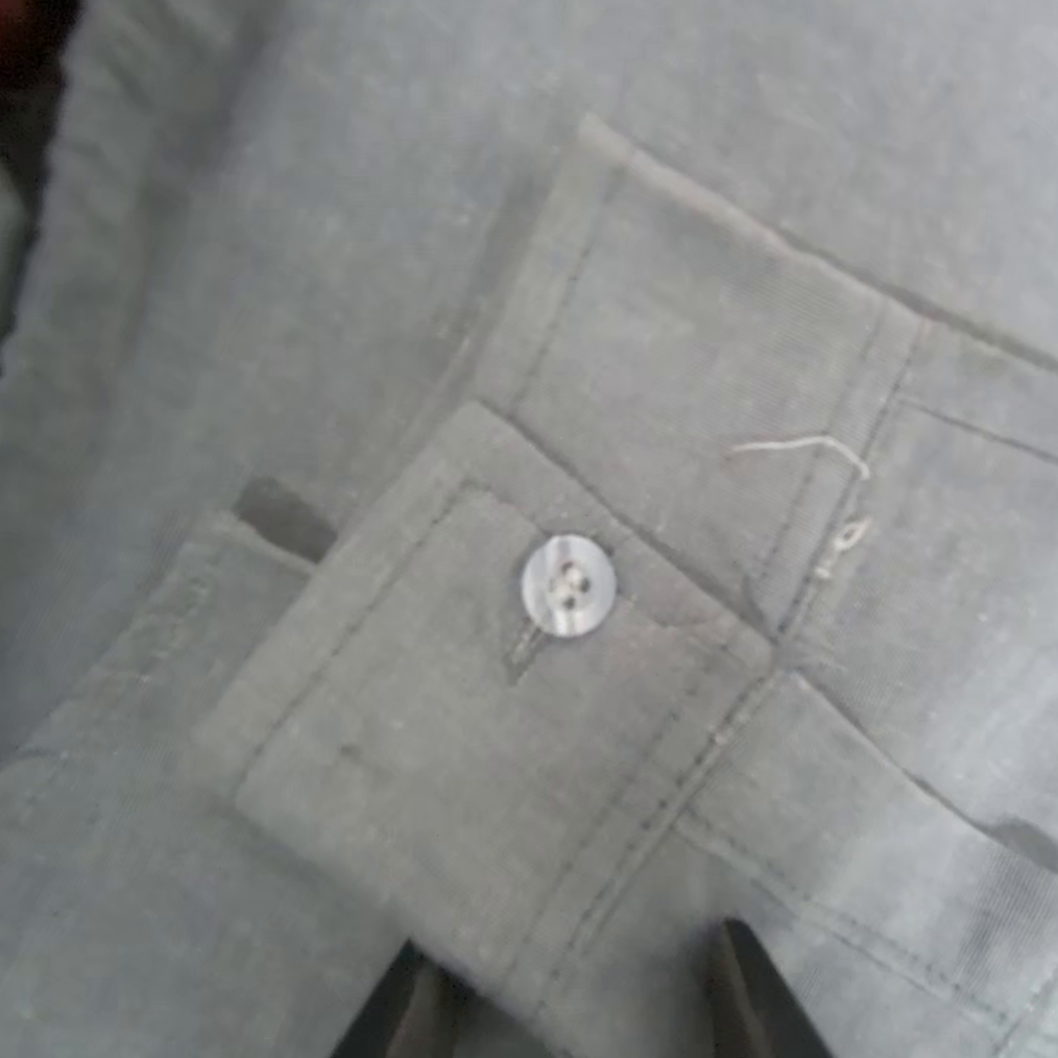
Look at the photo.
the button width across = 1.3cm.
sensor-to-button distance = 9.7cm.
